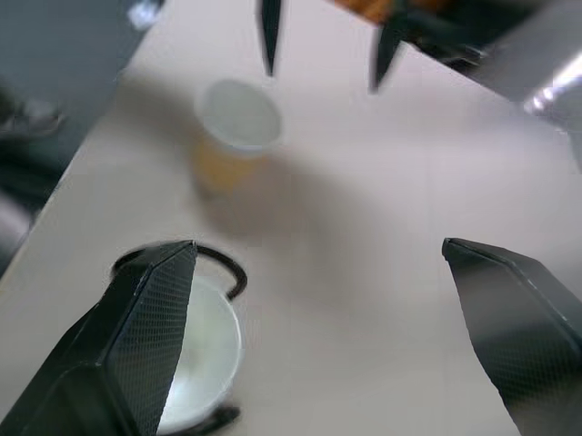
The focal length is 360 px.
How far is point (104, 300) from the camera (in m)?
0.07
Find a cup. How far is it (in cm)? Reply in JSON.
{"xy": [239, 118], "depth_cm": 29.4}
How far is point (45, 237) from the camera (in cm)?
26.8
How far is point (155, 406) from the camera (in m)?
0.07
